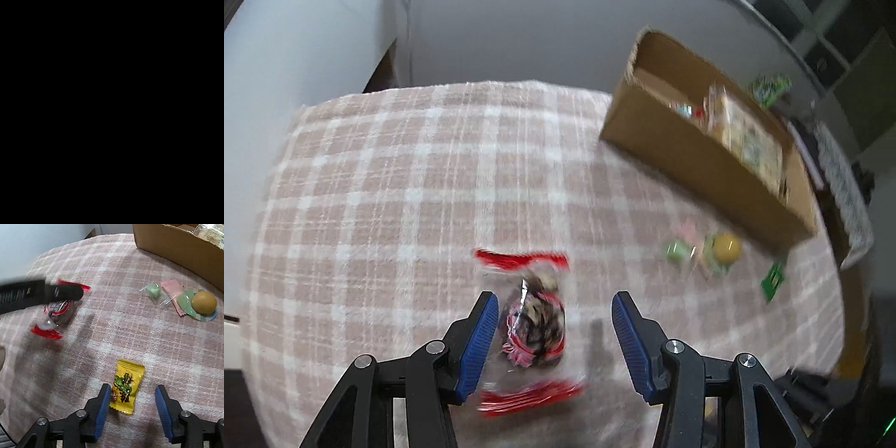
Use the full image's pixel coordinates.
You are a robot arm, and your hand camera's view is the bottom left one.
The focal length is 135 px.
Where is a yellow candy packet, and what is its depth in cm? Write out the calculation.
Location: (126, 386)
Opposite edges: (118, 411), (132, 362)
Size in pixels = √((132 - 118)² + (411 - 362)²) = 51 px
True size ≈ 4.8 cm
Distance = focal length · true size / size in pixels = 135 · 4.8 / 51 = 12.7 cm
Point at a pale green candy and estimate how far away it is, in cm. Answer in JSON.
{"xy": [152, 290], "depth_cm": 14.0}
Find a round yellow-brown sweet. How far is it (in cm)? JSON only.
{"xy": [204, 302], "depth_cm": 12.1}
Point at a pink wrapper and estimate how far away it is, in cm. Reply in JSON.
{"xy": [171, 286], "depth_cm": 14.2}
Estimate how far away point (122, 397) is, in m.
0.115
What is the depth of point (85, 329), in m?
0.151
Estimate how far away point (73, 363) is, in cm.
14.2
